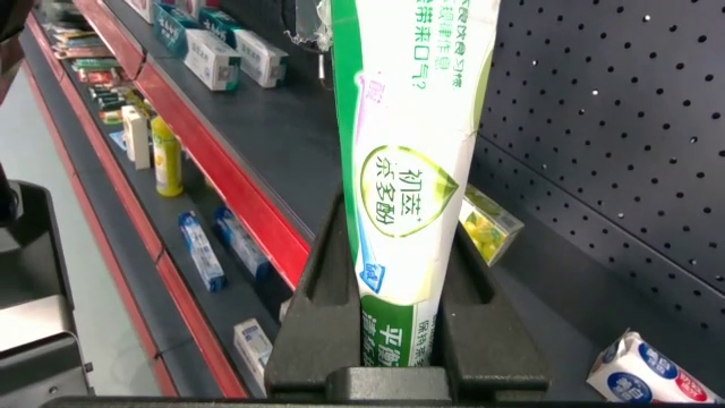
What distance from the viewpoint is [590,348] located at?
0.344 meters

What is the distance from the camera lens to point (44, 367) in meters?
0.354

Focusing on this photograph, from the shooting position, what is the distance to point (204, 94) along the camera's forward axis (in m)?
0.494

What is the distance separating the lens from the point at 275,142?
0.458 m

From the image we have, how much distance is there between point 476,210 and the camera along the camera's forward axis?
1.243 feet

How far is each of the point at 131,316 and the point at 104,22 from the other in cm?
88.0

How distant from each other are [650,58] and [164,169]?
0.899 m

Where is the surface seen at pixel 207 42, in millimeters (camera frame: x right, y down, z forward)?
(-206, -215, 494)

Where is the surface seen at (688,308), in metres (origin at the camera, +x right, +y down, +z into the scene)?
(0.341, 0.111, 0.380)

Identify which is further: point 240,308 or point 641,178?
point 240,308

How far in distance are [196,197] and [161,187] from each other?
84mm

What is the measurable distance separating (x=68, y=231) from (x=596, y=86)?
5.413 ft

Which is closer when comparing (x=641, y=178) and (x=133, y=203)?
(x=641, y=178)

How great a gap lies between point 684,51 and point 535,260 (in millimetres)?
241

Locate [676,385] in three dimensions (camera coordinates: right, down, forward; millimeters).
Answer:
(218, 127, 253)

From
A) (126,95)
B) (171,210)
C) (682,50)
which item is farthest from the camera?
(126,95)

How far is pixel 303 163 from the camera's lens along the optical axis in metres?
0.442

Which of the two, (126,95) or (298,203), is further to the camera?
(126,95)

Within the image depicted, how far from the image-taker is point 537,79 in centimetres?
42.2

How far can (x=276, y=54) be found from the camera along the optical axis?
0.532 meters

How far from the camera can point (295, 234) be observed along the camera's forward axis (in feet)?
1.124

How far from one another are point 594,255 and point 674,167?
12.8cm

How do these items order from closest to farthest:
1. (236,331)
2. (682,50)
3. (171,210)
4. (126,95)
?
(682,50), (236,331), (171,210), (126,95)
